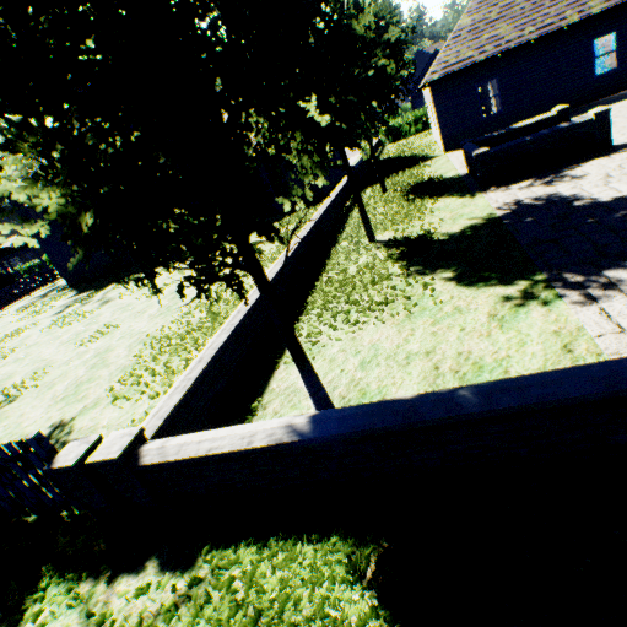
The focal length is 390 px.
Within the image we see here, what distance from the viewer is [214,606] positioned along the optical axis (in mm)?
3331

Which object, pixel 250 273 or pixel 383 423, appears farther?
pixel 250 273

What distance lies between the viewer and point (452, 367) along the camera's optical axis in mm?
4877

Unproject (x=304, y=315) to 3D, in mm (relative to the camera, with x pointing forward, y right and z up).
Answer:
(8132, -147, -45)

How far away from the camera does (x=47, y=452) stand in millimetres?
4758

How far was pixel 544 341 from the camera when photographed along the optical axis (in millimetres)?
4609

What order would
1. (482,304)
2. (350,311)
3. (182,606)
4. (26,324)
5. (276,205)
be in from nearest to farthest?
(182,606) < (482,304) < (350,311) < (26,324) < (276,205)

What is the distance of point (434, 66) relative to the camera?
61.4ft

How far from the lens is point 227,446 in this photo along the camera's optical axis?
12.9ft

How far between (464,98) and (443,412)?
2030 cm

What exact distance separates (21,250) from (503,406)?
156ft

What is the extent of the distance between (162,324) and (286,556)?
9262 mm

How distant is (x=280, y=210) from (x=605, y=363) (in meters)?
22.6

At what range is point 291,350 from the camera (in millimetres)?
4501

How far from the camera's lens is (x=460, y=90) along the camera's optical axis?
61.0 ft

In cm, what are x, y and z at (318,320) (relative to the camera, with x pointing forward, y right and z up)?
(767, 12, -14)

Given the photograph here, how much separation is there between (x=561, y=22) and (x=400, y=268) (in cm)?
1696

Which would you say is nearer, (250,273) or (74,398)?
(250,273)

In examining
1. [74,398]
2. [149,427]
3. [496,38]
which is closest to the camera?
[149,427]

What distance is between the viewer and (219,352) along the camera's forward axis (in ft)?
20.6

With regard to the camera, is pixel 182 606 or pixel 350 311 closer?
pixel 182 606

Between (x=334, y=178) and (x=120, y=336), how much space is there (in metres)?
18.1

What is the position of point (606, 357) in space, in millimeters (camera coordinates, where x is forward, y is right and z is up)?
(4003, 3156, -471)
